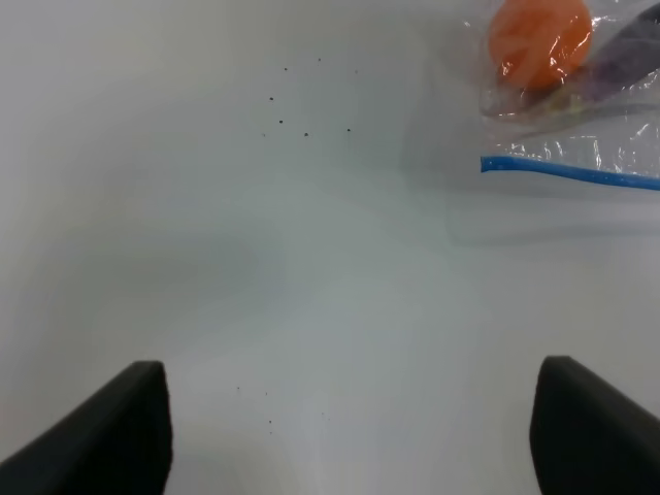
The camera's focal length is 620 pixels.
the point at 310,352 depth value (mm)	396
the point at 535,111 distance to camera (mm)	520
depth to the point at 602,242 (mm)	455
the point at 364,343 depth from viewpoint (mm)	400
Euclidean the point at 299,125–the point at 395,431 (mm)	263
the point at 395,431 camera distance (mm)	367
